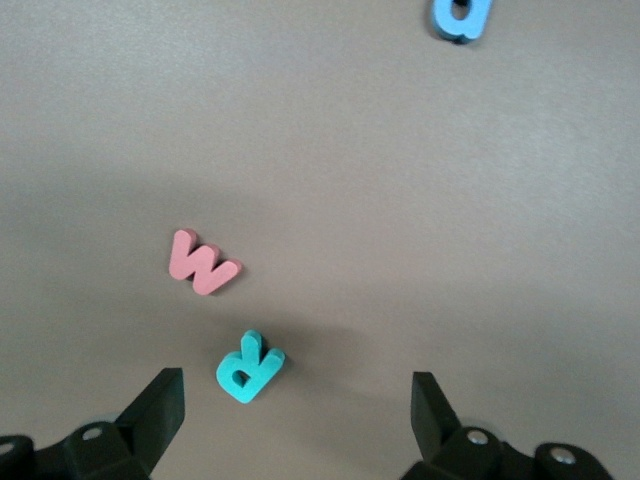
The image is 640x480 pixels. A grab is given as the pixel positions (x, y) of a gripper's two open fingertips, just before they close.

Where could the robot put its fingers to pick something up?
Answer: [[179, 298], [226, 227]]

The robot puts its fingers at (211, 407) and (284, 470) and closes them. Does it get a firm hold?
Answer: No

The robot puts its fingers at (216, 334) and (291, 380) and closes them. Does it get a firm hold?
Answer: Yes

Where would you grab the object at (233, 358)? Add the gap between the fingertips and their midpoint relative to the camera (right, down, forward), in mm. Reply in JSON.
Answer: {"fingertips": [[223, 402], [281, 326]], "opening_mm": 56, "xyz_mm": [-39, 66, 209]}

